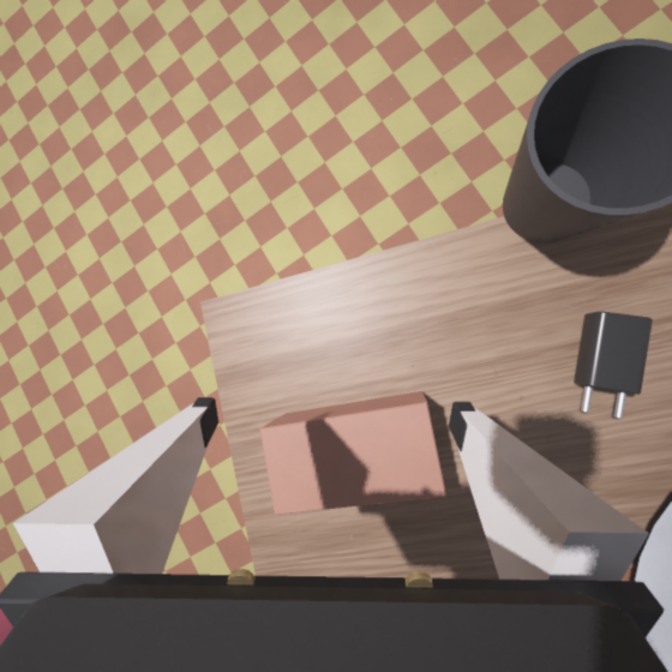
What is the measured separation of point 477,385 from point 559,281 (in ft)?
0.297

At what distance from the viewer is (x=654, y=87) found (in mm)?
164

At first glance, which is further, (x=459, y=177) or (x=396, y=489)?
(x=459, y=177)

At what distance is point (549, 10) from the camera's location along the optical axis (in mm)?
237

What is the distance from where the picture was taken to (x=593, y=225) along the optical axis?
0.568ft

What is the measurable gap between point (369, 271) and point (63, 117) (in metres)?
0.325

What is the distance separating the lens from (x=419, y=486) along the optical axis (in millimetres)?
195

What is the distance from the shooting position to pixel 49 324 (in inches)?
12.15

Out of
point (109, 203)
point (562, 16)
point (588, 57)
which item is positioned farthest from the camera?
point (109, 203)

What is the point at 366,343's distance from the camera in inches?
9.99

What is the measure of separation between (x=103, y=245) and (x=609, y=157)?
0.386 metres

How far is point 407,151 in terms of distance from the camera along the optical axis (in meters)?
0.252

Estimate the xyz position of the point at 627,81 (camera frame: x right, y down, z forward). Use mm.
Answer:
(145, -127, 168)

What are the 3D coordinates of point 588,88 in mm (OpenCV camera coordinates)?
(131, -128, 174)

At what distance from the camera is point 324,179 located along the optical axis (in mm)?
264

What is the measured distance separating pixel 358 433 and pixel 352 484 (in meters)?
0.030

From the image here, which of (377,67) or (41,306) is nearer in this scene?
(377,67)
